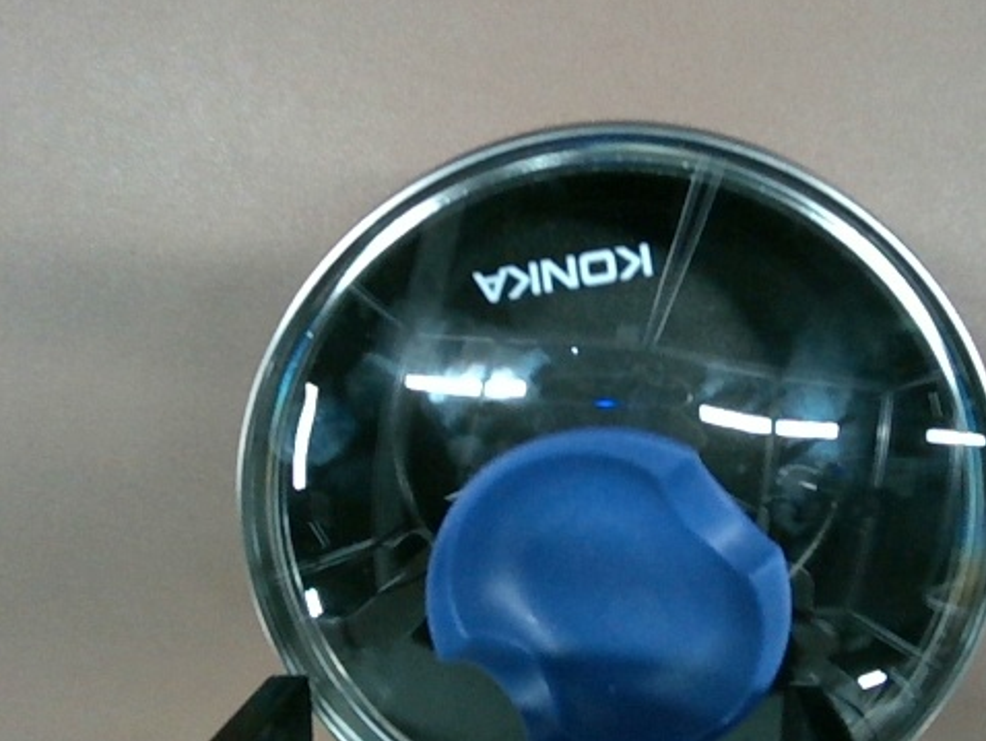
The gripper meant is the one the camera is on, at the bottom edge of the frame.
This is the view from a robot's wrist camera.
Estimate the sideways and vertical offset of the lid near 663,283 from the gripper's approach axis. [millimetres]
25 millimetres right / 92 millimetres up
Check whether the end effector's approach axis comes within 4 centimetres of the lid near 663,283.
No
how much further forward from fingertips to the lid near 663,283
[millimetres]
Approximately 21 millimetres
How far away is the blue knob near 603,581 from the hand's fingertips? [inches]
Approximately 1.9 inches
